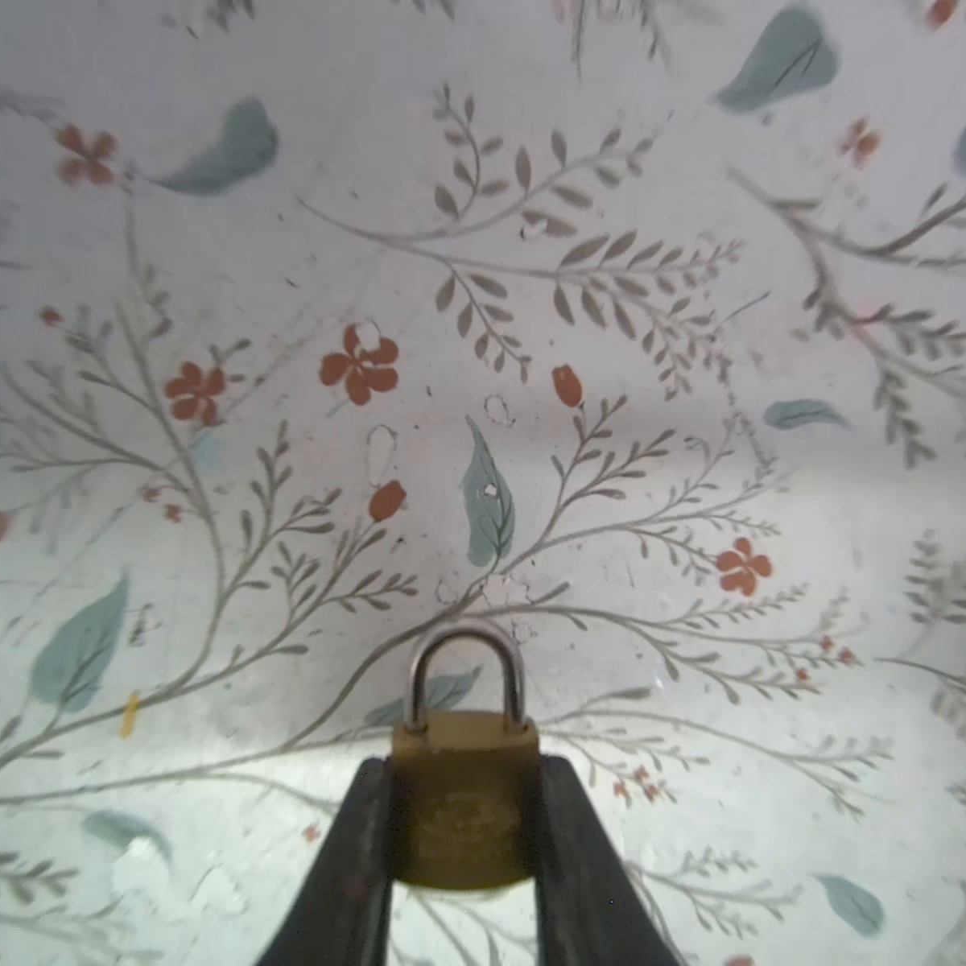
At its longest, the brass padlock measures roughly 51 millimeters.
The estimated width of the brass padlock is 24 millimeters.
